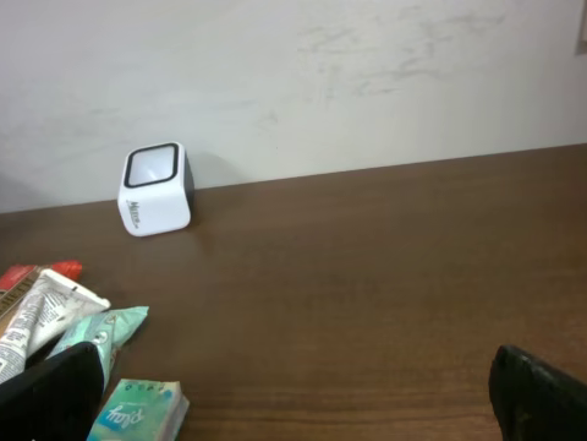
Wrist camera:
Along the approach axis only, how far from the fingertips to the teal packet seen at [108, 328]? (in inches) 7.2 in
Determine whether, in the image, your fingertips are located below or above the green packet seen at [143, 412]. above
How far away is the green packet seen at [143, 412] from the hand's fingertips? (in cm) 21.4 cm
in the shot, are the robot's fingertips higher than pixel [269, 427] yes
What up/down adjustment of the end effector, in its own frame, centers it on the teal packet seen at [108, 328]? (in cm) down: 14.4 cm
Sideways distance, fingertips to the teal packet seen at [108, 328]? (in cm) left: 15.2 cm
